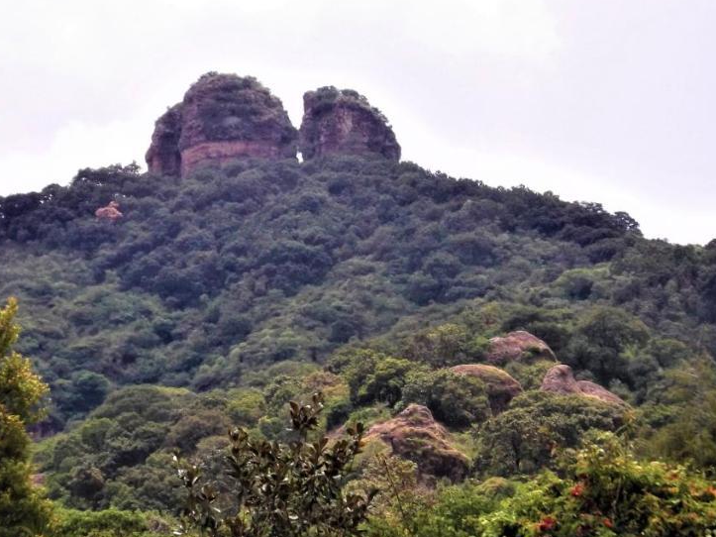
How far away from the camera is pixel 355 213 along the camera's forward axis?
67.0m

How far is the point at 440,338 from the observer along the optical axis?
3475 cm

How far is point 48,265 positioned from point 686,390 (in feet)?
143

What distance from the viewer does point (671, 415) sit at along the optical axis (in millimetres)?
27405

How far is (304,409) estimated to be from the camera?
6.86m

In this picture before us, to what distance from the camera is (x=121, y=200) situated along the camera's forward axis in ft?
230

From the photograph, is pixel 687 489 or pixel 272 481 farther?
pixel 687 489

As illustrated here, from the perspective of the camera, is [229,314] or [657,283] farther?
[229,314]

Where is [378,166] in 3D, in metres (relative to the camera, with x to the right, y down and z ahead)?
(1.32, -6.54, 73.56)

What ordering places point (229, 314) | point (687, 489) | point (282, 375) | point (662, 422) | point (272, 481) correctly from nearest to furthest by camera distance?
point (272, 481) < point (687, 489) < point (662, 422) < point (282, 375) < point (229, 314)

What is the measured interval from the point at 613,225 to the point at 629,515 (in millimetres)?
52842

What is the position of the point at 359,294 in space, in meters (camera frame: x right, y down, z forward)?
(0.08, 1.21, 52.81)

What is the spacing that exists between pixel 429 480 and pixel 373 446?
1.37 meters

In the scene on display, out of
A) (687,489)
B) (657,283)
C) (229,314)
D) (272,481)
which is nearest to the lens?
(272,481)

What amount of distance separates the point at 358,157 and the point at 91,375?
32577 millimetres

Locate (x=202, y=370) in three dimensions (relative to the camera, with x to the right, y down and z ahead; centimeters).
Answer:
(-653, 427, 4761)

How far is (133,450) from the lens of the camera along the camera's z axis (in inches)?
1285

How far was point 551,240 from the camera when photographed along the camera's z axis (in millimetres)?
59176

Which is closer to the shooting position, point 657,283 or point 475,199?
point 657,283

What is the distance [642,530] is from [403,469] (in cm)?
663

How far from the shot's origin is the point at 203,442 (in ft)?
97.8

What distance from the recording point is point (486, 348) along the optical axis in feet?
113

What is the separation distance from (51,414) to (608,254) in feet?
89.4
